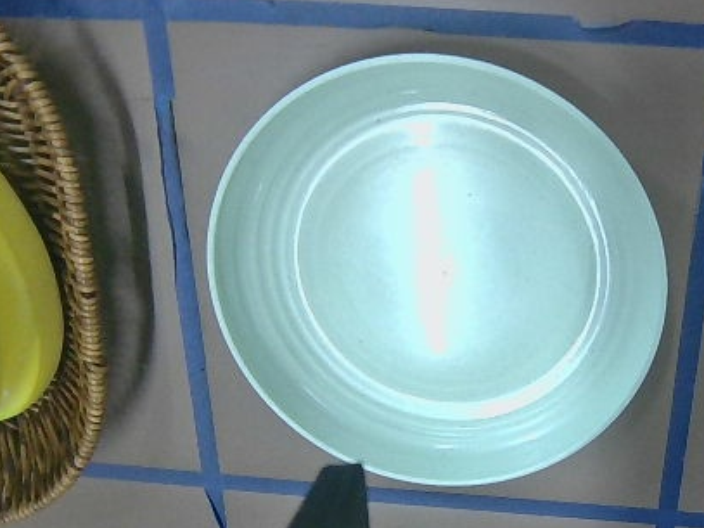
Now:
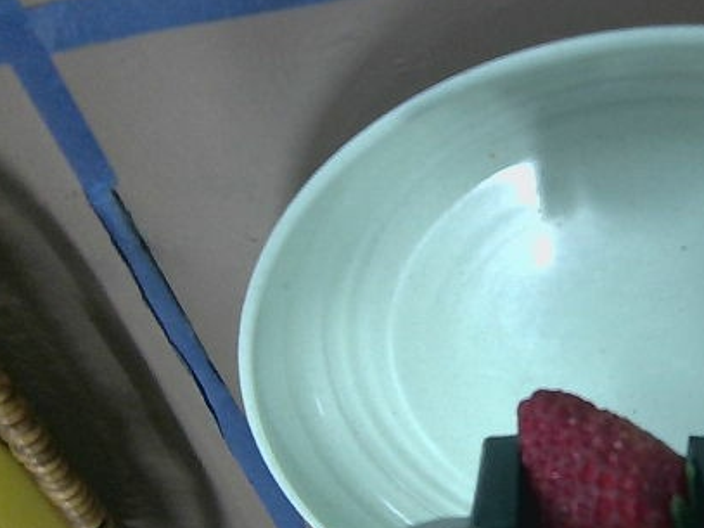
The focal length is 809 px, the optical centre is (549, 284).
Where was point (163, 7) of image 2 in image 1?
[233, 11]
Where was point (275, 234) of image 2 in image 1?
[258, 124]
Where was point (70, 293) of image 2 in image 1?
[118, 160]
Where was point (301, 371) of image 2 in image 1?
[244, 223]
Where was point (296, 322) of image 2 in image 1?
[251, 188]
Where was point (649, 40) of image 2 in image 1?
[454, 62]
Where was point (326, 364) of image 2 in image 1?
[259, 224]
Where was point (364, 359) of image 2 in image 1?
[281, 228]
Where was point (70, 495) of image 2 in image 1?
[86, 262]
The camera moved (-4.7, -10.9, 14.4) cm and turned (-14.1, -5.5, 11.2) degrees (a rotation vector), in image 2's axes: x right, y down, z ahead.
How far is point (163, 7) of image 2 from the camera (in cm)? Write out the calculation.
Same point in image 1: (233, 11)
Lens distortion: small
With the camera's turn undone = (233, 11) rotated by (14.1, 5.5, -11.2) degrees = (220, -151)
Parallax in y = -151 − 7 = -158 px
Pixels from centre = -151 − 284 = -435 px
Depth = (focal length × move down − pixels from centre × move ahead) ÷ parallax = (809 × (-10.9) − (-435) × 14.4) ÷ (-158) = (-8818.1 − (-6264)) ÷ (-158) = -2554.1 ÷ (-158) = 16.2 cm
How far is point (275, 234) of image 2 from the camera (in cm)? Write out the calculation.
Same point in image 1: (258, 124)
Lens distortion: small
With the camera's turn undone = (258, 124) rotated by (14.1, 5.5, -11.2) degrees = (279, -31)
Parallax in y = -31 − 234 = -265 px
Pixels from centre = -31 − 284 = -315 px
Depth = (focal length × move down − pixels from centre × move ahead) ÷ parallax = (809 × (-10.9) − (-315) × 14.4) ÷ (-265) = (-8818.1 − (-4536)) ÷ (-265) = -4282.1 ÷ (-265) = 16.2 cm
